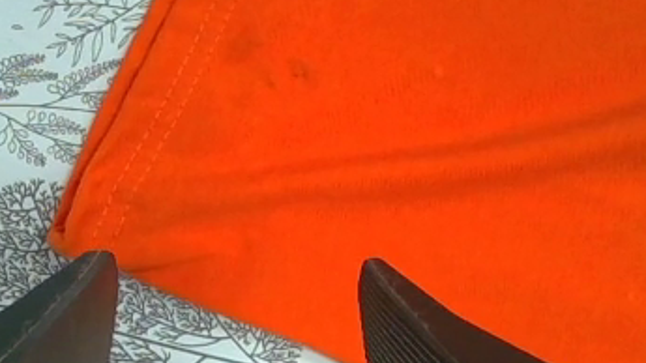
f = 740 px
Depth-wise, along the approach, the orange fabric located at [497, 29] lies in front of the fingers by 12 cm.
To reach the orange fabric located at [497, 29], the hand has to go right.
